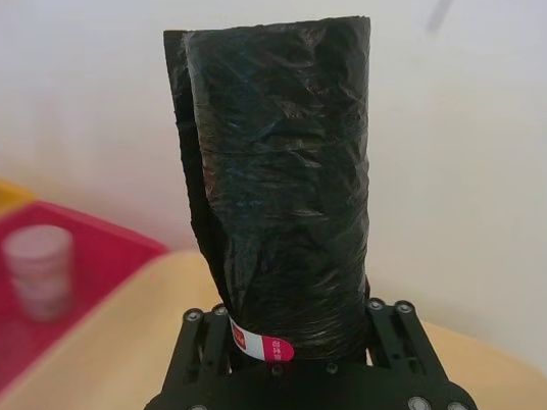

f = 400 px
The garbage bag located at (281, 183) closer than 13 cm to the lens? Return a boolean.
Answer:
true
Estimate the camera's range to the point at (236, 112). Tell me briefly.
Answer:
Approximately 9.3 cm.
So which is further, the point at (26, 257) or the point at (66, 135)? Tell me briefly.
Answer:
Looks like the point at (66, 135).
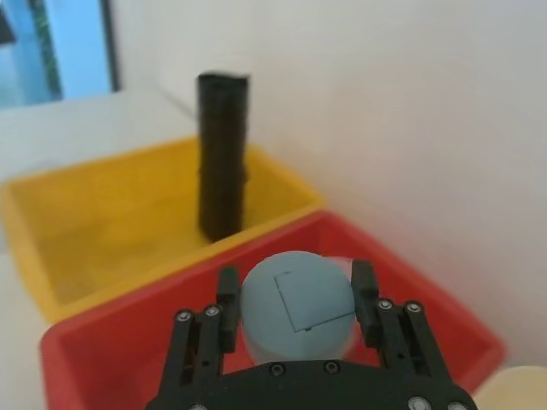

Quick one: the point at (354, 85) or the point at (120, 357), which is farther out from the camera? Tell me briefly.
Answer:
Probably the point at (354, 85).
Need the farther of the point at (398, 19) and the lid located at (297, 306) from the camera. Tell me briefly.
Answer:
The point at (398, 19) is farther.
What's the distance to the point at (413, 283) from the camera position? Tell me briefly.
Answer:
Around 30.0 cm.
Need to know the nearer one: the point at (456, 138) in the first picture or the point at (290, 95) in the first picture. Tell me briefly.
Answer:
Going with the point at (290, 95) in the first picture.
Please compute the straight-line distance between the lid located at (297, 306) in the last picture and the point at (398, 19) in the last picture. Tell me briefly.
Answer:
The distance is about 25.5 cm.
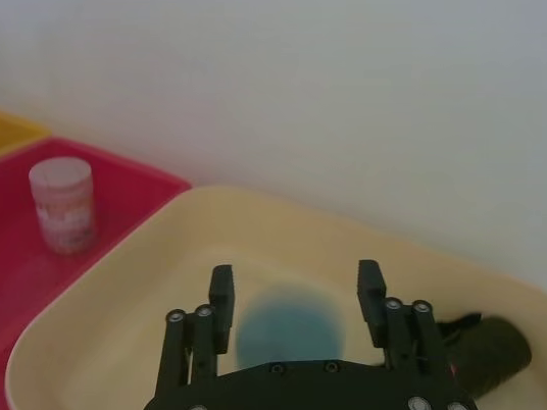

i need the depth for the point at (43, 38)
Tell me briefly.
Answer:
The depth is 44.8 cm.
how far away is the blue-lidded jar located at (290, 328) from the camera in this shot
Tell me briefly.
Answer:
The depth is 35.3 cm.
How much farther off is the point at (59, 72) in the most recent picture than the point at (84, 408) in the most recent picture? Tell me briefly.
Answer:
Estimated 18.6 cm.
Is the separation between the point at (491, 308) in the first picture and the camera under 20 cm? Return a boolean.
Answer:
false
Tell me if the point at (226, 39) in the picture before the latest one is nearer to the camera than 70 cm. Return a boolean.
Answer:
true
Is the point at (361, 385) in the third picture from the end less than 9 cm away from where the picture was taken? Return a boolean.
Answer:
false
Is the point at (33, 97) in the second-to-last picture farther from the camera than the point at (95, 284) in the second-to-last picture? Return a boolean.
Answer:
true
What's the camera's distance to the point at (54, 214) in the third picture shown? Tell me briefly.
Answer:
Estimated at 34.9 cm.
